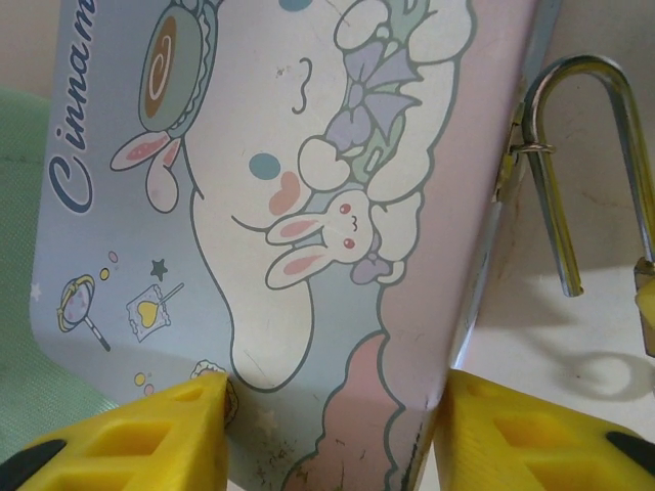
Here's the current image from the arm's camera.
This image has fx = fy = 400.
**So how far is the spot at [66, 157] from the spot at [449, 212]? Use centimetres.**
About 10.3 cm

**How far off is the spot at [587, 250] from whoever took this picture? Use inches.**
About 4.8 in

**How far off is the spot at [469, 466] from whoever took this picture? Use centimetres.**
About 6.9 cm

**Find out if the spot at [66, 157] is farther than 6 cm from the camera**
Yep

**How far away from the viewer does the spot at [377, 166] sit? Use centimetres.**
About 7.2 cm

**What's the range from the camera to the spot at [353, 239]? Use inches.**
About 2.9 in

